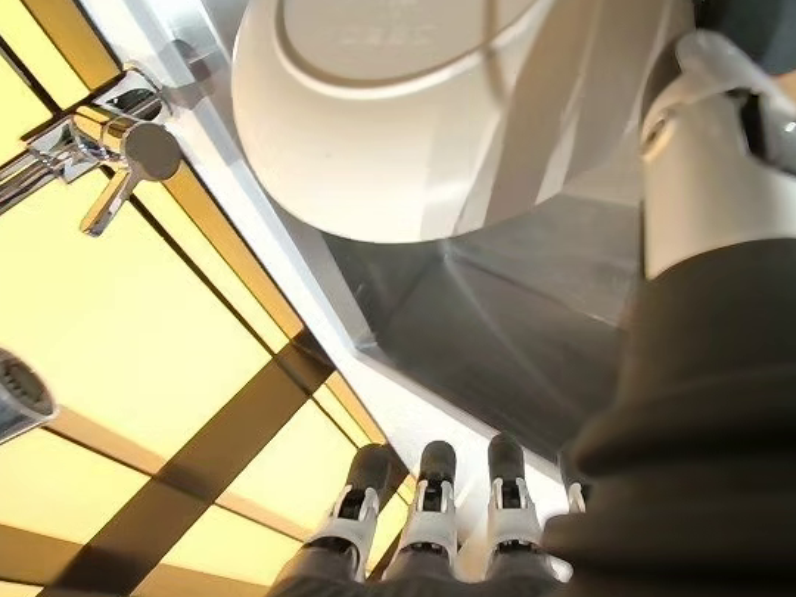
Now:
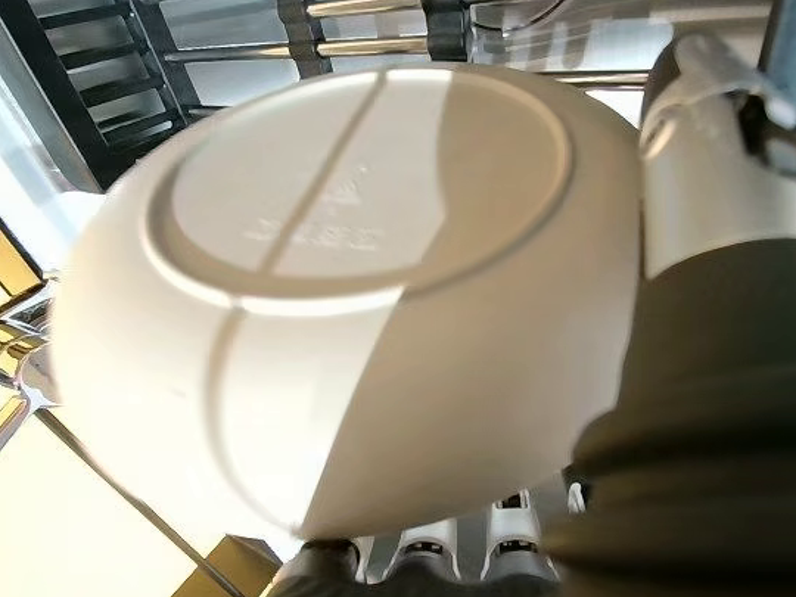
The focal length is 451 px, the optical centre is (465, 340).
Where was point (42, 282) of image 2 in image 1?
[121, 73]
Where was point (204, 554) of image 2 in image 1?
[275, 350]
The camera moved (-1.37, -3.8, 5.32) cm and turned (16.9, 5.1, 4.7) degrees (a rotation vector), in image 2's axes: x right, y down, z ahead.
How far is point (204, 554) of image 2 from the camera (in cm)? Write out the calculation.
In image 1: (275, 350)
Lens distortion: small
Without the rotation = (275, 350) rotated by (-16.9, -5.1, -4.7) degrees = (220, 511)
Disparity in y = 511 − 554 = -43 px
Pixels from centre = 511 − 340 = 171 px
Depth = (focal length × move down − pixels from centre × move ahead) ÷ disparity = (451 × (-3.8) − 171 × 5.32) ÷ (-43) = (-1713.8 − 909.72) ÷ (-43) = -2623.52 ÷ (-43) = 61.0 cm
